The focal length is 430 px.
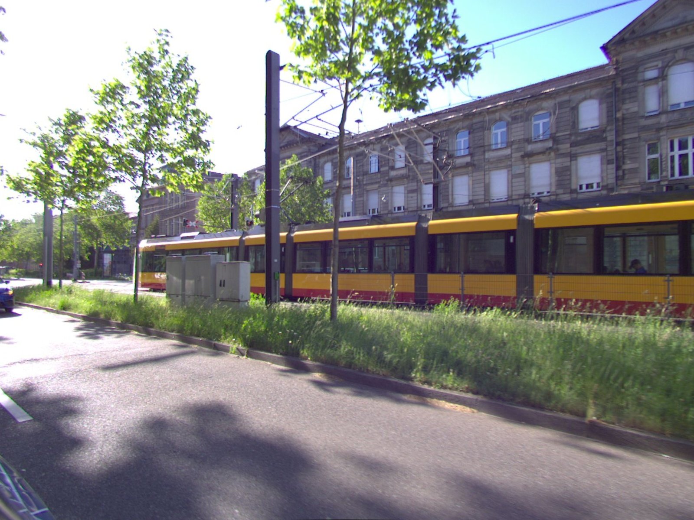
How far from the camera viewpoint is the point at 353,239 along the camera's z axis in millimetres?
16706

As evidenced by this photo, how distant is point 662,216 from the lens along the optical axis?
34.3 feet

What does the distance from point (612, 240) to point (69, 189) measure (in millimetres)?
21350

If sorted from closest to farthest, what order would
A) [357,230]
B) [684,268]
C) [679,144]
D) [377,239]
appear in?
[684,268], [357,230], [377,239], [679,144]

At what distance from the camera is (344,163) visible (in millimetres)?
7876

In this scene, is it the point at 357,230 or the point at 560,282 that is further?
the point at 357,230

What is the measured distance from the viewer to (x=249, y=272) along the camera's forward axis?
12.2 metres

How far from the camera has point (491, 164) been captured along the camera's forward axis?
37705 mm

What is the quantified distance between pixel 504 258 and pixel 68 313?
41.6 ft

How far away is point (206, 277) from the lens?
1292 cm

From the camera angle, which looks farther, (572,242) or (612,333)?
(572,242)

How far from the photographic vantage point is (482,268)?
43.6 ft

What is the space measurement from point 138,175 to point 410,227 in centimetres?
904

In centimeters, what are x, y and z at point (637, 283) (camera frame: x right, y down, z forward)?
(720, 57, 1070)

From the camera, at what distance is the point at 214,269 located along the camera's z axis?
12.9 metres

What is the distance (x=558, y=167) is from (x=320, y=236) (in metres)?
24.7

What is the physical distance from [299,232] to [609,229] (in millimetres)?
11419

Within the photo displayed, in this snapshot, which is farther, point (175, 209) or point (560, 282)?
point (175, 209)

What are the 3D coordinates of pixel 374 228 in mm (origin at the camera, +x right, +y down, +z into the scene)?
(996, -1147, 15952)

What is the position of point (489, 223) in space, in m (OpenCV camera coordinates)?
(4.33, -1.09, 13.19)

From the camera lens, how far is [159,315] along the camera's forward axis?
31.7ft

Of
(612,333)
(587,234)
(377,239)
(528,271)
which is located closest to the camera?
(612,333)

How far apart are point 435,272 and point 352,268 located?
3.52 metres
